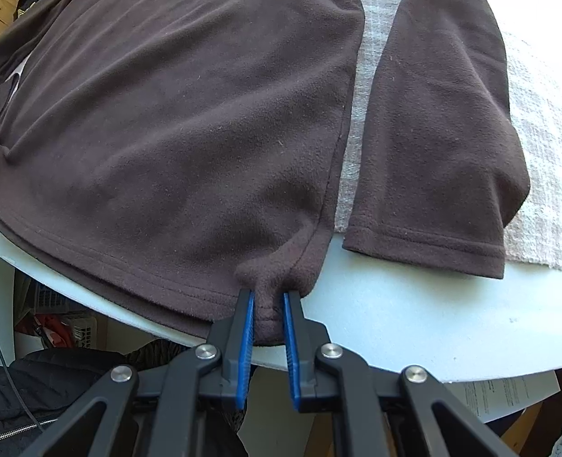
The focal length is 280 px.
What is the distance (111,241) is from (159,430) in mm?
179

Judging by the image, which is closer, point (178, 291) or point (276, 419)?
point (178, 291)

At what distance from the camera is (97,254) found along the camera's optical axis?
186mm

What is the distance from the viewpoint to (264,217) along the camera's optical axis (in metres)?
0.17

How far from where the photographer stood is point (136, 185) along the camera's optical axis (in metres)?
0.19

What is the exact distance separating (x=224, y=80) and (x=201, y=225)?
0.12 m

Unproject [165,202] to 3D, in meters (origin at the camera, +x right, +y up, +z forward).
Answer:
(-0.082, 0.019, 0.186)

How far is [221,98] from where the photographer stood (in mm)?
194

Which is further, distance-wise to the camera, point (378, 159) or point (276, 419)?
point (276, 419)

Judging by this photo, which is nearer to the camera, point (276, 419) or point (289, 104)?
point (289, 104)

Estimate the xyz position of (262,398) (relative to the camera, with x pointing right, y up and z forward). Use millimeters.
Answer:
(-60, -624, 886)

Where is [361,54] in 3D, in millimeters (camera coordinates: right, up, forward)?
(65, 136, 183)

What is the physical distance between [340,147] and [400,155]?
0.04m

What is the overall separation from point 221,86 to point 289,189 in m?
0.10

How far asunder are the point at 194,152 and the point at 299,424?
3.415ft

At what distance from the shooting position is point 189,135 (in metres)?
0.18

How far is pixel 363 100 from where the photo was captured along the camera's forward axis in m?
0.18

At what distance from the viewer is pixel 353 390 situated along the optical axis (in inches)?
2.70

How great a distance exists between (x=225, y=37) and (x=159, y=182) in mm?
146

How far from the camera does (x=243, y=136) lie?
7.15 inches

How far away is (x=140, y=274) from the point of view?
17.8 centimetres
